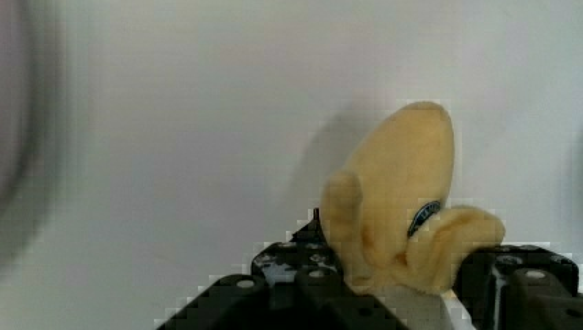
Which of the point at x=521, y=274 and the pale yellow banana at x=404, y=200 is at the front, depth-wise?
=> The point at x=521, y=274
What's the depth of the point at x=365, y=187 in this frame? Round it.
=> 15 centimeters
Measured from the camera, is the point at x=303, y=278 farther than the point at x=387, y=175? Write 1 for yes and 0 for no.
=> 0
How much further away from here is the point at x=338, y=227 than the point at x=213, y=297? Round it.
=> 4 centimeters
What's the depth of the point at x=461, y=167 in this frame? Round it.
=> 19 centimeters
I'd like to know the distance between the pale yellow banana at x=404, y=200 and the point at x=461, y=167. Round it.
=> 6 centimeters
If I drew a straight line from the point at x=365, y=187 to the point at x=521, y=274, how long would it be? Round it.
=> 5 centimeters
